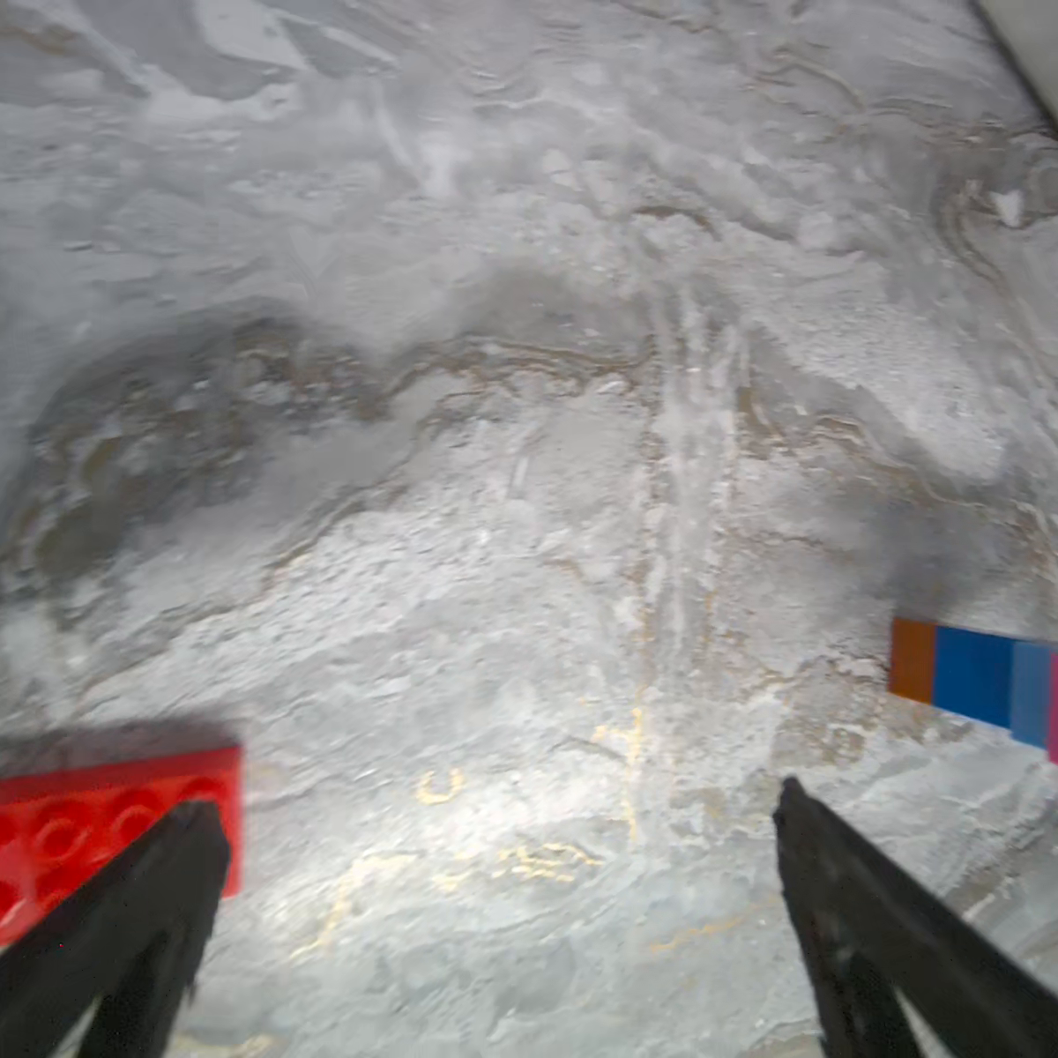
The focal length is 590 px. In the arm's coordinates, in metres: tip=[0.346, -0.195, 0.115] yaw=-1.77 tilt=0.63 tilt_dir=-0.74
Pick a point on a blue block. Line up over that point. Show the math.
Blue block: at (976, 659)
Going straight down, the gripper lands at: (390, 688)
Offset right in the picture: about 0.218 m
Offset up in the picture: about 0.001 m
Picture right, in the arm's axes = (cos(yaw), sin(yaw)) = (cos(-1.77), sin(-1.77)) = (-0.198, -0.980)
Picture up, in the arm's axes = (-sin(yaw), cos(yaw)) = (0.980, -0.198)
Move = offset right * picture right + offset up * picture up = 0.218 * (-0.198, -0.980) + 0.001 * (0.980, -0.198) = (-0.042, -0.214) m
Target = tip + move = (0.346, -0.195) + (-0.042, -0.214) = (0.304, -0.409) m
Length of the move = sqrt((-0.042)^2 + (-0.214)^2) = 0.218 m
Lined up before moving (within 0.02 m)? 0.218 >= 0.02, so no
